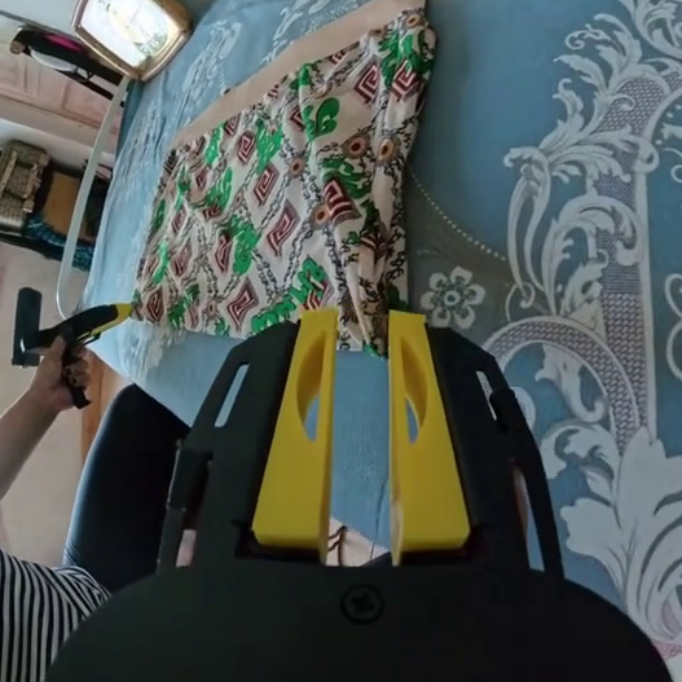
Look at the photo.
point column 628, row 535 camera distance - 16.0 centimeters
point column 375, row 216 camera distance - 30.2 centimeters
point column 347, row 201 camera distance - 30.9 centimeters
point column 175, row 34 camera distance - 99.3 centimeters
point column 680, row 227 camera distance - 16.2 centimeters
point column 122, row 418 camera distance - 69.7 centimeters
